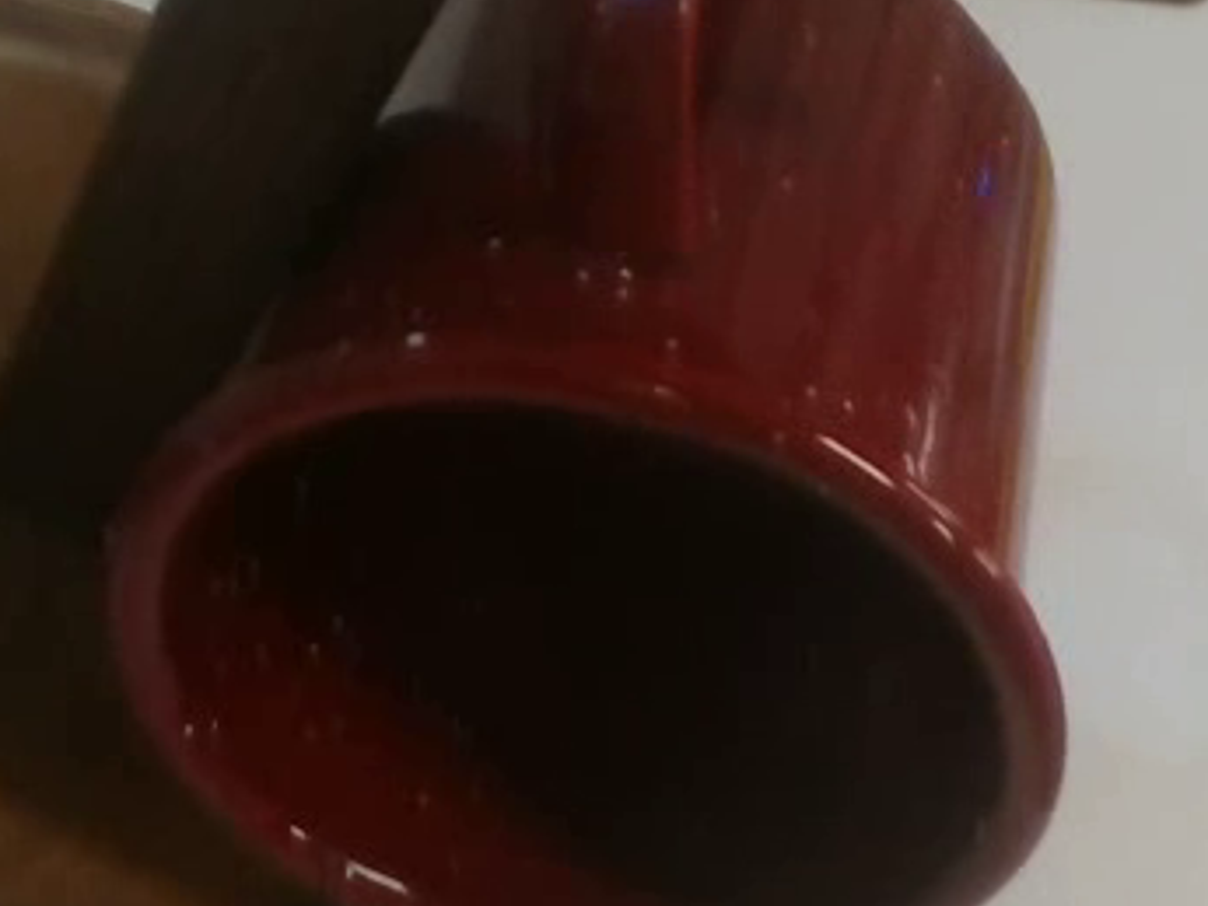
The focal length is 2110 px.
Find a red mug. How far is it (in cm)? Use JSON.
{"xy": [568, 599], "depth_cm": 28.2}
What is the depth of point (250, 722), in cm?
23.9
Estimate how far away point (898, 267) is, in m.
0.206
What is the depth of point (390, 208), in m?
0.209
